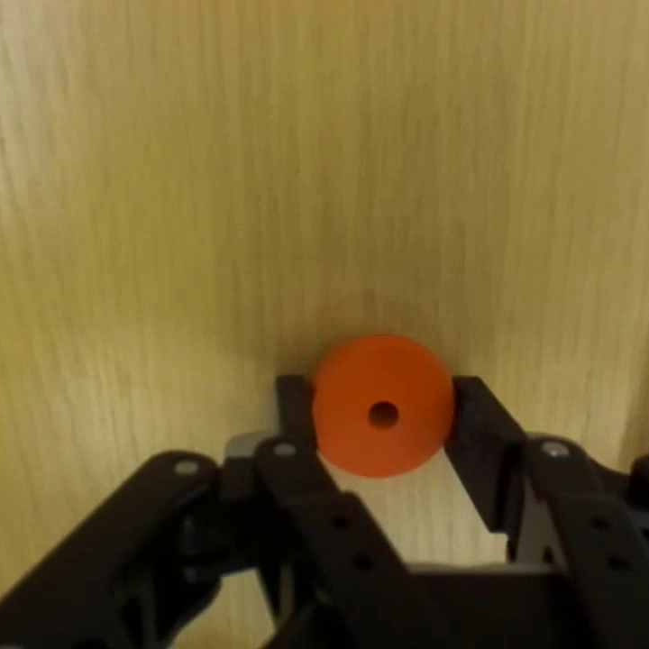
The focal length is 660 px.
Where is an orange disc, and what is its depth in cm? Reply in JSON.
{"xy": [385, 393], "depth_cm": 16.0}
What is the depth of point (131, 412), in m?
0.175
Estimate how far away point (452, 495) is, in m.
0.183
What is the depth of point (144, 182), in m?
0.158
